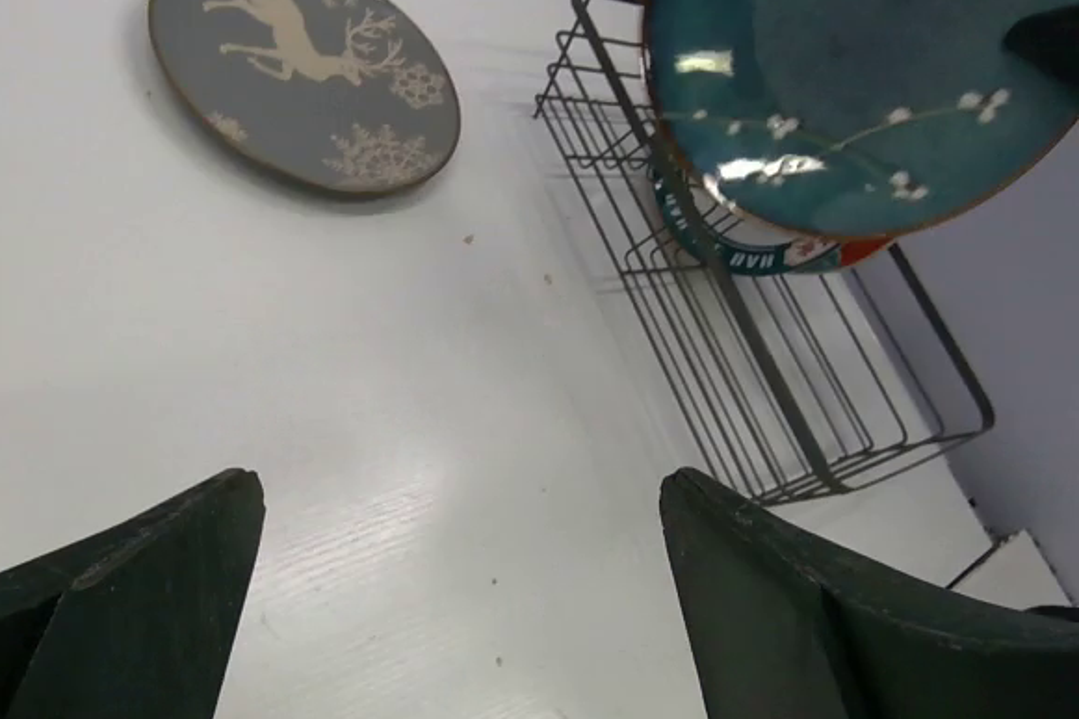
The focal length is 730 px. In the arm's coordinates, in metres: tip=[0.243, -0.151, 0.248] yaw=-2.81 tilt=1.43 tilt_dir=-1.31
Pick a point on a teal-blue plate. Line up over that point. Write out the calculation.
Teal-blue plate: pixel (838, 88)
Going straight down, the gripper lands at: (231, 662)
Gap right in the picture ≈ 0.208 m
Gap up in the picture ≈ 0.255 m
Picture right, in the arm's axes = (cos(yaw), sin(yaw)) = (cos(-2.81), sin(-2.81)) = (-0.946, -0.326)
Picture up, in the arm's axes = (-sin(yaw), cos(yaw)) = (0.326, -0.946)
Move = gap right × picture right + gap up × picture up = 0.208 × (-0.946, -0.326) + 0.255 × (0.326, -0.946) = (-0.114, -0.309) m
Goal = tip + move = (0.243, -0.151) + (-0.114, -0.309) = (0.129, -0.460) m
Distance to move = √((-0.114)² + (-0.309)²) = 0.329 m
Already lined up (within 0.02 m)? 0.329 ≥ 0.02, so no
